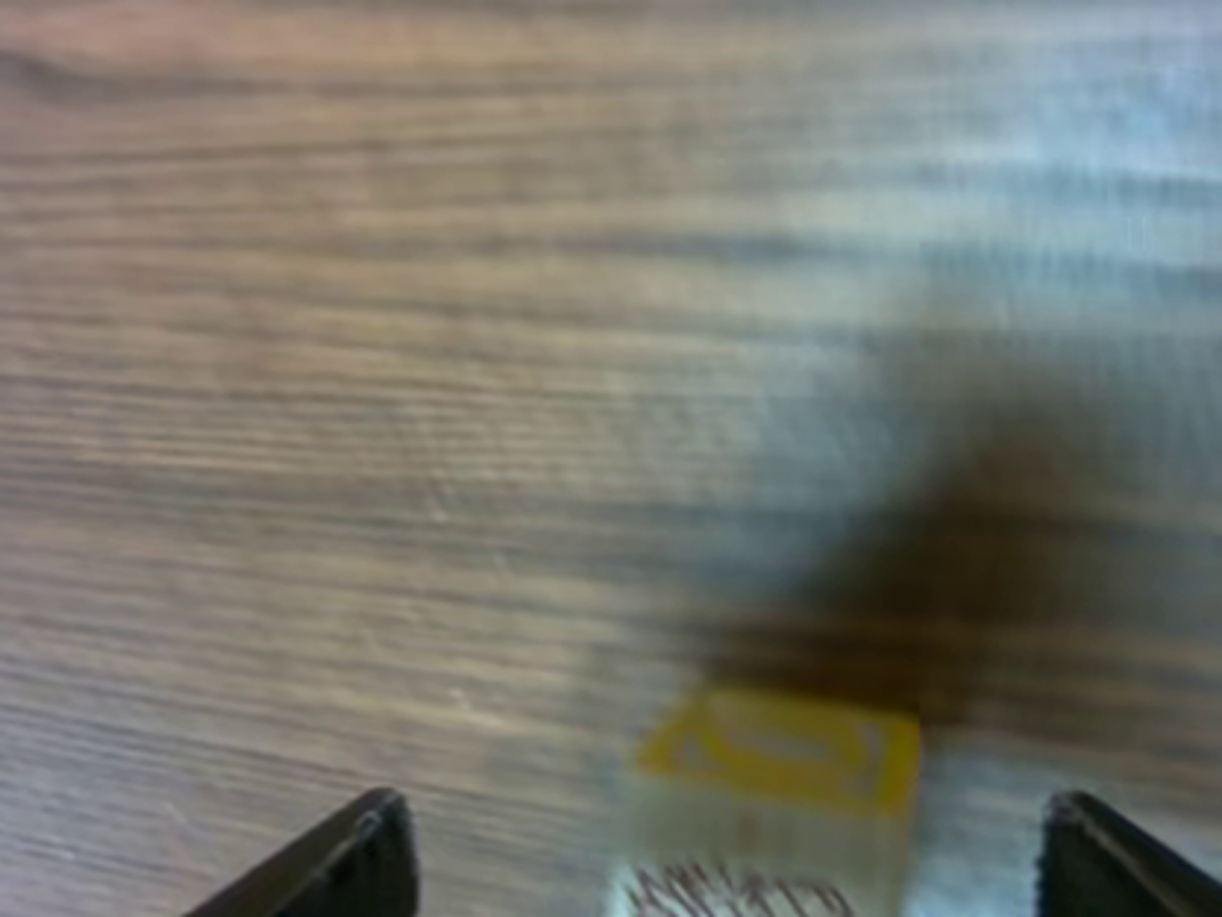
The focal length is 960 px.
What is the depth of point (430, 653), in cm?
13.9
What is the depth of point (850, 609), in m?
0.122
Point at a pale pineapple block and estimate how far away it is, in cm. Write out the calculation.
Location: (768, 833)
Opposite edges: (622, 853), (903, 881)
Span in pixels = sqrt((903 - 622)^2 + (881 - 853)^2) = 282 px
True span: about 2.9 cm
Depth = focal length * true span / span in pixels = 960 * 2.9 / 282 = 9.9 cm
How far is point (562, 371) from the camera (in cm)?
13.0
